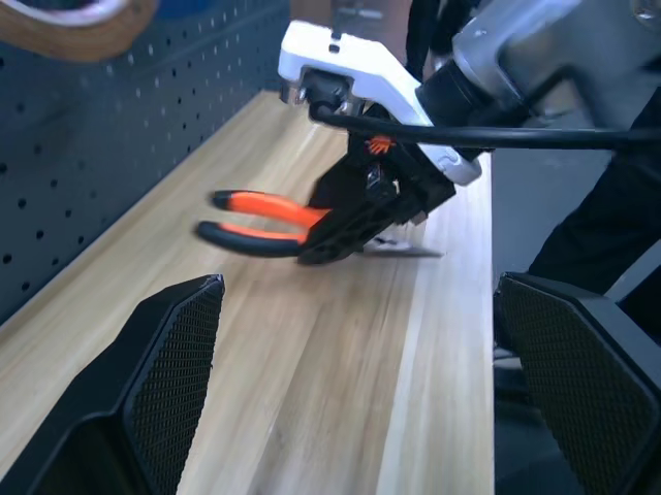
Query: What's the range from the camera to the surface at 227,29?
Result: Looks like 40.1 cm.
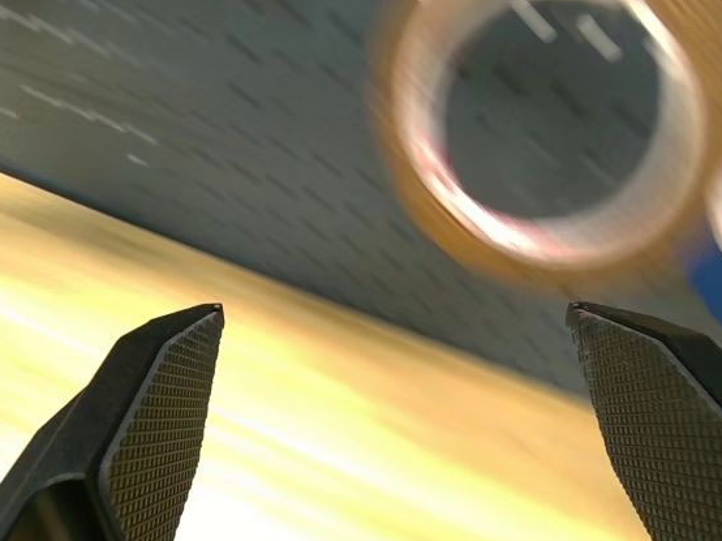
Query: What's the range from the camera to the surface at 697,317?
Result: Looks like 24.0 cm.
